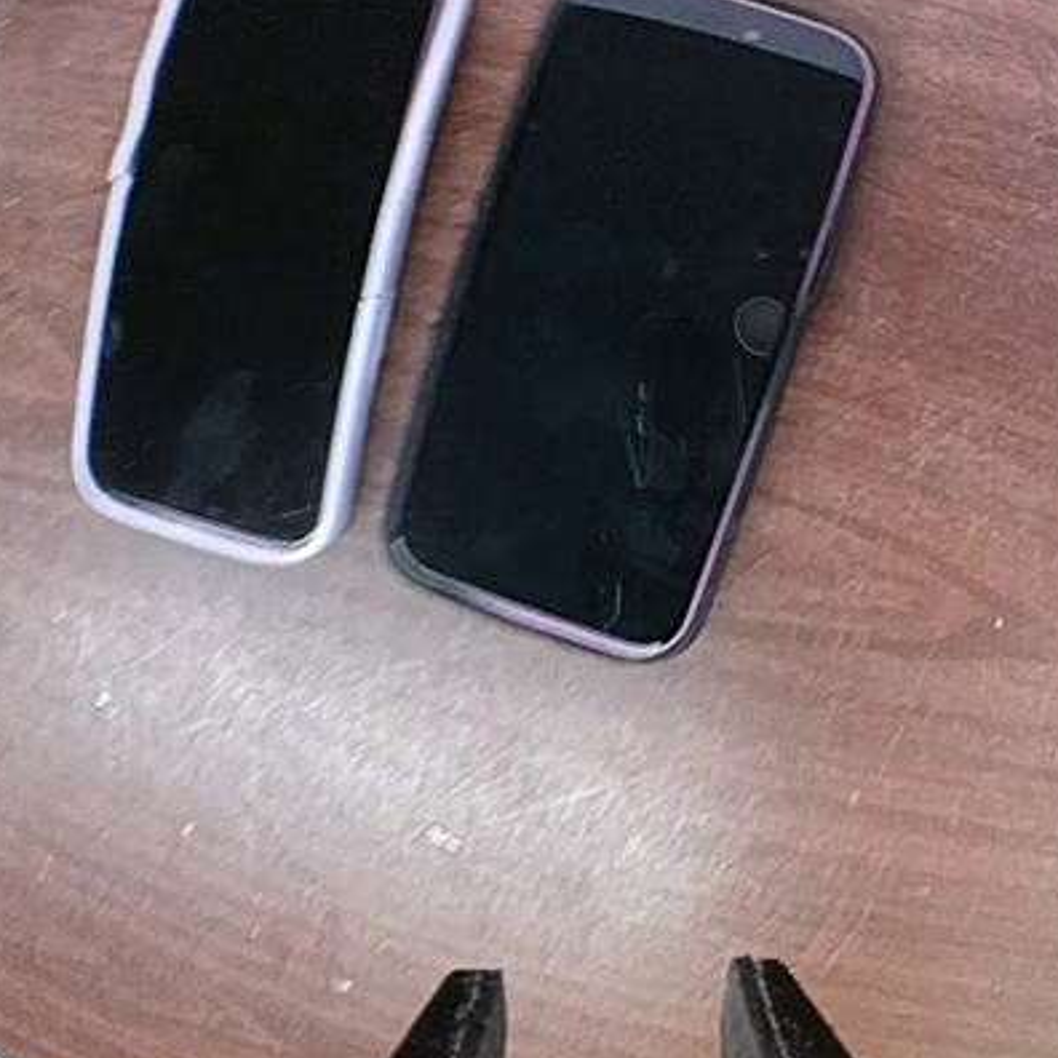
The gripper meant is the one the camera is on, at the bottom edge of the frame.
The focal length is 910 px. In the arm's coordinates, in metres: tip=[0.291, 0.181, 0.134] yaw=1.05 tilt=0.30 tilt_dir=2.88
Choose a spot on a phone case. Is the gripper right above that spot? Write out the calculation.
Phone case: at (378, 295)
Where the gripper would land: (647, 689)
Offset right in the picture ≈ -0.058 m
Offset up in the picture ≈ 0.093 m
Picture right, in the arm's axes = (cos(yaw), sin(yaw)) = (cos(1.05), sin(1.05)) = (0.498, 0.867)
Picture up, in the arm's axes = (-sin(yaw), cos(yaw)) = (-0.867, 0.498)
Move = offset right * picture right + offset up * picture up = -0.058 * (0.498, 0.867) + 0.093 * (-0.867, 0.498) = (-0.110, -0.004) m
Target = tip + move = (0.291, 0.181) + (-0.110, -0.004) = (0.181, 0.177) m
Distance to move = sqrt((-0.110)^2 + (-0.004)^2) = 0.110 m
Lined up (within 0.02 m)? 0.110 >= 0.02, so no
